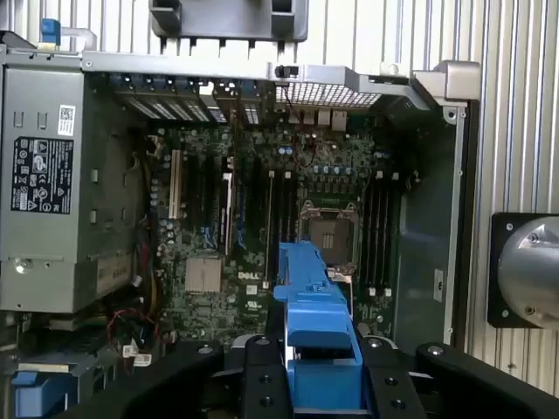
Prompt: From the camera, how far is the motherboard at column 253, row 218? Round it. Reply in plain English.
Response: In camera coordinates, the motherboard at column 253, row 218 has a depth of 18 inches.

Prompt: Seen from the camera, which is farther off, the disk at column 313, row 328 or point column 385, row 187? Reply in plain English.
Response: Between point column 385, row 187 and the disk at column 313, row 328, the one that lies farther from the camera is point column 385, row 187.

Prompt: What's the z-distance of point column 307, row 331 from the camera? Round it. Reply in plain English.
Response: The camera's distance to point column 307, row 331 comes out to 4 inches.

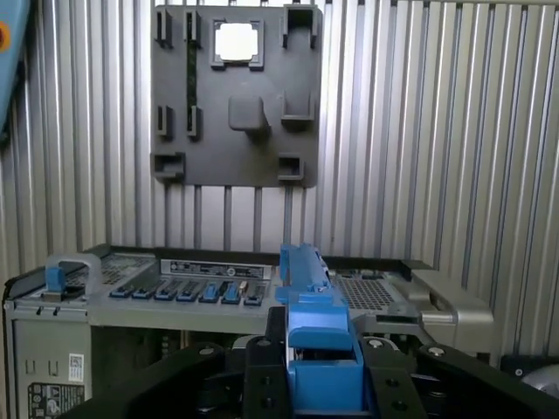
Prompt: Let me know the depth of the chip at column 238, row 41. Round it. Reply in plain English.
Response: The distance from the camera to the chip at column 238, row 41 is 16 inches.

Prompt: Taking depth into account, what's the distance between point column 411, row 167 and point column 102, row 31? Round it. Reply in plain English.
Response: Taking depth into account, point column 411, row 167 and point column 102, row 31 are 17 inches apart.

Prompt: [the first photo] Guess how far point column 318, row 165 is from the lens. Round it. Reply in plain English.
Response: Judging by eye, point column 318, row 165 is 18 inches from the camera.

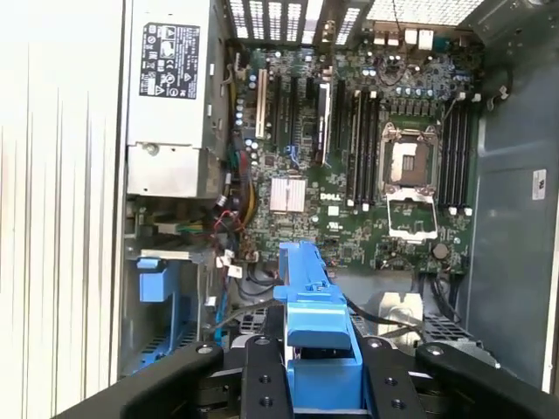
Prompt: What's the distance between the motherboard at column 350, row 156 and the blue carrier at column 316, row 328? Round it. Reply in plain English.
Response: The distance separating the motherboard at column 350, row 156 and the blue carrier at column 316, row 328 is roughly 15 inches.

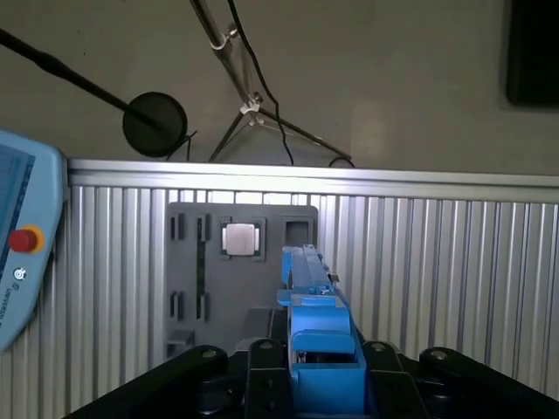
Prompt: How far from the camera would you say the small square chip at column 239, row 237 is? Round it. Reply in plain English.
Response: In this image, the depth of the small square chip at column 239, row 237 is roughly 18 inches.

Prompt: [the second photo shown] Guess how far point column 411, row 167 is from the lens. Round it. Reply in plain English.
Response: Point column 411, row 167 appears at a camera distance of 17 inches.

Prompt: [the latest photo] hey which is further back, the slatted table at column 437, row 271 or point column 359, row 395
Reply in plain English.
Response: In terms of distance to the camera, between the slatted table at column 437, row 271 and point column 359, row 395 the larger belongs to the slatted table at column 437, row 271.

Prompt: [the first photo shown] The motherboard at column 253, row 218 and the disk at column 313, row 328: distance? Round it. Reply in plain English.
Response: The distance from the motherboard at column 253, row 218 to the disk at column 313, row 328 is 14 inches.

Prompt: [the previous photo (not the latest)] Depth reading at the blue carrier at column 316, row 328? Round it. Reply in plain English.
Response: Seen from the camera, the blue carrier at column 316, row 328 lies at a depth of 4 inches.

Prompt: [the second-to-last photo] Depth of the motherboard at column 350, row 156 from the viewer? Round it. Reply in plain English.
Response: Along the camera's viewing axis, the motherboard at column 350, row 156 is 18 inches out.

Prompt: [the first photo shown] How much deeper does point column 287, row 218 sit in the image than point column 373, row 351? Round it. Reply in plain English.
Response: Relative to point column 373, row 351, point column 287, row 218 is further back by 13 inches.

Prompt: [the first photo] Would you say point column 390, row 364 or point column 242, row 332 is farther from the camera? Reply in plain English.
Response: Of point column 390, row 364 and point column 242, row 332, the more distant from the viewpoint is point column 242, row 332.

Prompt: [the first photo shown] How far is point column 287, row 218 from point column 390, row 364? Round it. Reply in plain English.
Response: Point column 287, row 218 and point column 390, row 364 sit about 14 inches from each other.

